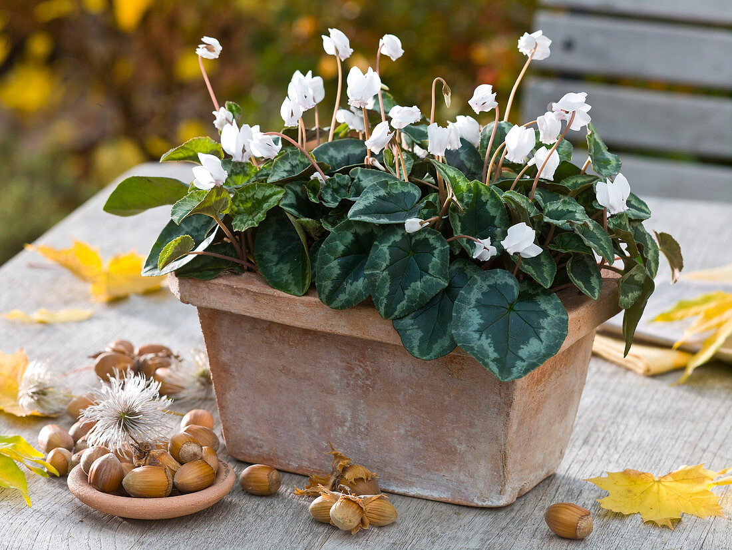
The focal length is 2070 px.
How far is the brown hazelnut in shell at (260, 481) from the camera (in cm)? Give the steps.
Opposite edges: (238, 479), (281, 479)
Physical span ~ 2.1 cm
Apparent span = 281 - 238 = 43 px
Distance = focal length * physical span / apparent span = 2070 * 2.1 / 43 = 101.1 cm
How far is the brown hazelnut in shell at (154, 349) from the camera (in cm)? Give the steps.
Opposite edges: (135, 351), (172, 351)
Physical span ~ 2.1 cm
Apparent span = 172 - 135 = 37 px
Distance = focal length * physical span / apparent span = 2070 * 2.1 / 37 = 117.5 cm
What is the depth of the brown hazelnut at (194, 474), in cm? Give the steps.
Opposite edges: (174, 476), (215, 476)
Physical span ~ 2.1 cm
Apparent span = 215 - 174 = 41 px
Distance = focal length * physical span / apparent span = 2070 * 2.1 / 41 = 106.0 cm
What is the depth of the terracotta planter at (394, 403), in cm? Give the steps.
Opposite edges: (169, 288), (617, 294)
Physical span ~ 22.4 cm
Apparent span = sqrt((617 - 169)**2 + (294 - 288)**2) = 448 px
Distance = focal length * physical span / apparent span = 2070 * 22.4 / 448 = 103.5 cm
